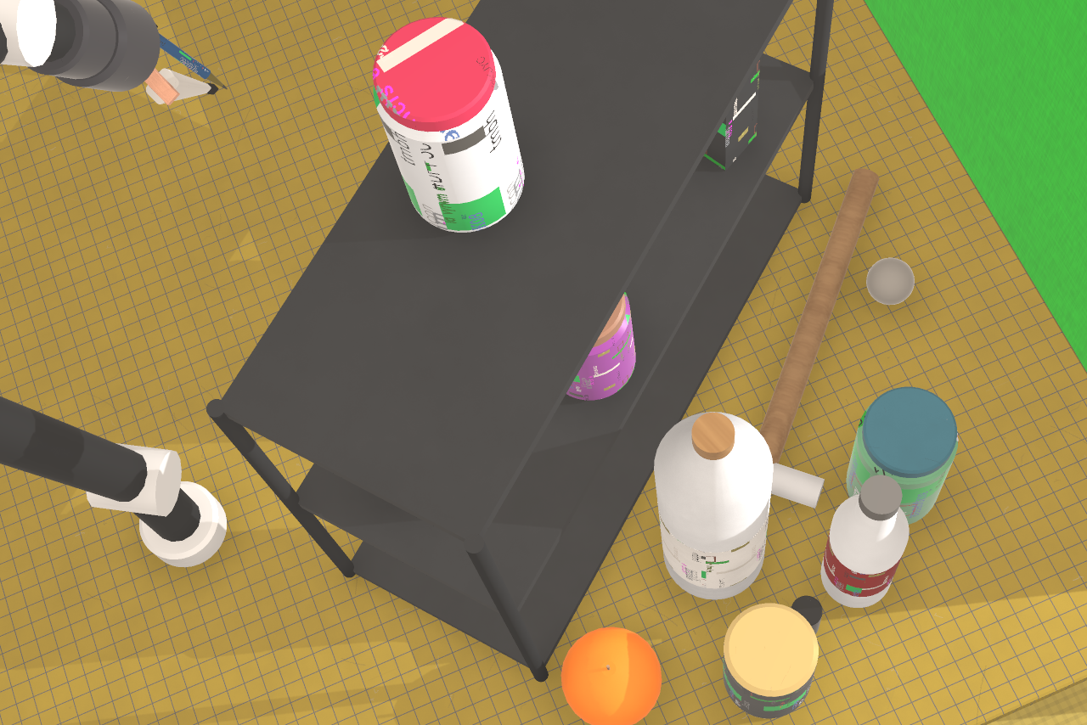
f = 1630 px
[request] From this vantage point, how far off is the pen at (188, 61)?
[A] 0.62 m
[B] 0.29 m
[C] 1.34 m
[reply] C
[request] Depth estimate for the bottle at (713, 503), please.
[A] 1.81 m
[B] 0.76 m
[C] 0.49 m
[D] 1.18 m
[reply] D
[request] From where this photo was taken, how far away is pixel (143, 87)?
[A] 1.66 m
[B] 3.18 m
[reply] A
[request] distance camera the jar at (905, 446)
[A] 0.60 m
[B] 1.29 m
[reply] B
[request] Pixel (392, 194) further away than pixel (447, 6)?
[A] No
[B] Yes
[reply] A
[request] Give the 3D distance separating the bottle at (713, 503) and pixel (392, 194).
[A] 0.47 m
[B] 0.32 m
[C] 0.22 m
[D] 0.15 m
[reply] B
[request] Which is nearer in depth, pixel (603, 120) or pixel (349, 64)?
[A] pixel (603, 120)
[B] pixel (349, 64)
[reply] A
